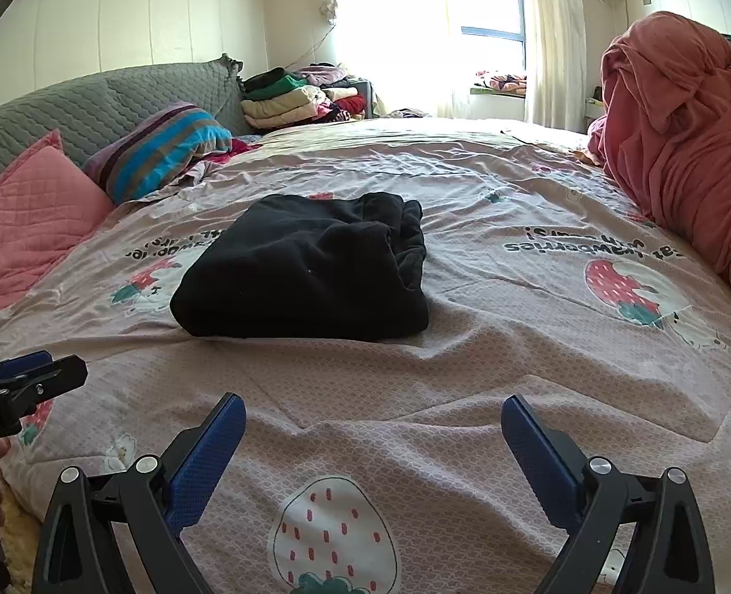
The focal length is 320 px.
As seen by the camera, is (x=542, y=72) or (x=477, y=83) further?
(x=477, y=83)

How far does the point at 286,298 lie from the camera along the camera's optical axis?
0.701ft

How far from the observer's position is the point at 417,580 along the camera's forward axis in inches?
3.63

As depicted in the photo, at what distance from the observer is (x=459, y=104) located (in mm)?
2346

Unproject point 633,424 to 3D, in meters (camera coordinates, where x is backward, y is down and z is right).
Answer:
(-0.123, 0.072, 0.154)

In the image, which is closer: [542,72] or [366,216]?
[366,216]

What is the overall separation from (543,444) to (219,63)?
2.286 meters

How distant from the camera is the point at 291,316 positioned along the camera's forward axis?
0.709ft

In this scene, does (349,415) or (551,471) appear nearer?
(551,471)

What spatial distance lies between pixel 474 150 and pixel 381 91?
2259mm

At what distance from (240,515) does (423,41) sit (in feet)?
10.318

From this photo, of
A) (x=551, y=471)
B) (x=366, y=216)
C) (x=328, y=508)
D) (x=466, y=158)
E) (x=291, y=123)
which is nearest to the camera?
(x=551, y=471)

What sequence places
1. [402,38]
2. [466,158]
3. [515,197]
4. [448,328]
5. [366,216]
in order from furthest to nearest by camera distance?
[402,38], [466,158], [515,197], [366,216], [448,328]

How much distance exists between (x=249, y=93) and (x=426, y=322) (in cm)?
213.4

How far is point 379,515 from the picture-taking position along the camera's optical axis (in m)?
0.117

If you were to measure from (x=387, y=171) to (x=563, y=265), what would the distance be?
0.410 m

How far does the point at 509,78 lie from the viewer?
2.121 metres

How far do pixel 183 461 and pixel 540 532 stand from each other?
5.46 inches

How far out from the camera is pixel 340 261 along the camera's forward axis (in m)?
0.224

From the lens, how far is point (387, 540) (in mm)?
108

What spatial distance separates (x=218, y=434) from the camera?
0.085 metres

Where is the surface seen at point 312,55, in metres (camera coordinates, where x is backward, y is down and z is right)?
(-2.205, -2.167, -0.483)

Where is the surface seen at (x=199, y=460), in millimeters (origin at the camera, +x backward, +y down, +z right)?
(-71, 45, -47)
